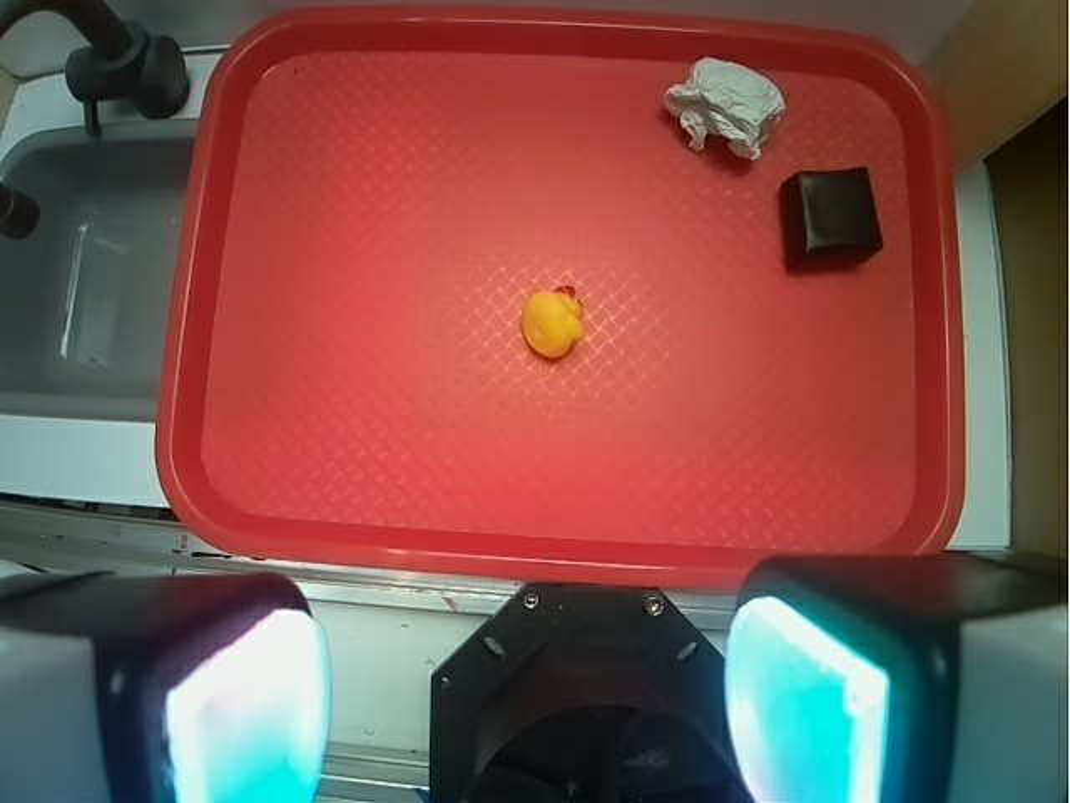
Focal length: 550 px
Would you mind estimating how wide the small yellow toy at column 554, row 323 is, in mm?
~35 mm
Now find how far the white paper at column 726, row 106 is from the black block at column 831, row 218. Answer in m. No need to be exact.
~0.09 m
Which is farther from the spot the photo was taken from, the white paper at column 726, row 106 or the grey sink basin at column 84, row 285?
the grey sink basin
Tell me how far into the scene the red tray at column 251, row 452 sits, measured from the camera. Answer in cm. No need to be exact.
~32 cm
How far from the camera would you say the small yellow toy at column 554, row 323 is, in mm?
~308 mm
